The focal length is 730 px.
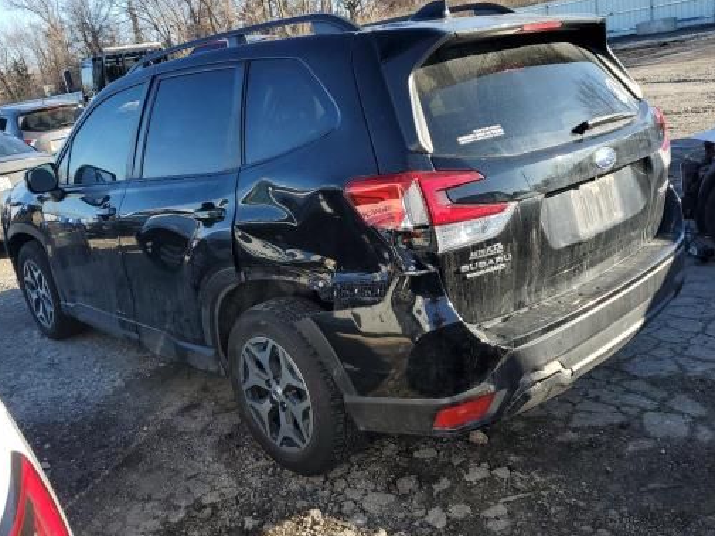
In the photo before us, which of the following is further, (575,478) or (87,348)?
(87,348)

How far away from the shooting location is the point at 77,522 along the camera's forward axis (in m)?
3.21

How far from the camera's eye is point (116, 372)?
4.83m

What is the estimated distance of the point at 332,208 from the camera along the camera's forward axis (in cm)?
272

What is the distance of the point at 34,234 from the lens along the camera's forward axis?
5169 millimetres

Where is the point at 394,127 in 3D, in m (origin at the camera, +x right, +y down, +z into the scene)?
(0.13, -0.50, 2.59)

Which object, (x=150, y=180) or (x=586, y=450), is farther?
(x=150, y=180)

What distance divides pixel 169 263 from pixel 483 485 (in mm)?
1842

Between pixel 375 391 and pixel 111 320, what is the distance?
92.9 inches

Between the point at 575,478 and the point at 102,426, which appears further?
the point at 102,426

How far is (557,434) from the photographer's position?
3.30 meters

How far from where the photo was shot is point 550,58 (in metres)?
3.12

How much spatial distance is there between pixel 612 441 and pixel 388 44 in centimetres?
194

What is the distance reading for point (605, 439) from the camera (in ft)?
10.6

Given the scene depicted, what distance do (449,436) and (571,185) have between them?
3.50 ft

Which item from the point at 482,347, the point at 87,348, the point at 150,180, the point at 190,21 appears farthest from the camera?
the point at 190,21

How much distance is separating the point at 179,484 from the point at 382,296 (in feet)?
4.94

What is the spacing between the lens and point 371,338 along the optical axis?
105 inches

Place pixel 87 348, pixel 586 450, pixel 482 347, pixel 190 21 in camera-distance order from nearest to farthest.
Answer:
pixel 482 347 < pixel 586 450 < pixel 87 348 < pixel 190 21

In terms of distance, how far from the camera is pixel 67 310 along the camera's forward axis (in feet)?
16.7

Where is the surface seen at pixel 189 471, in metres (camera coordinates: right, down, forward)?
(-0.80, 0.97, 3.48)

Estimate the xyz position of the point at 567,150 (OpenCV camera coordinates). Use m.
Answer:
(0.81, -0.46, 2.82)

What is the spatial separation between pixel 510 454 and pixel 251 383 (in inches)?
46.8
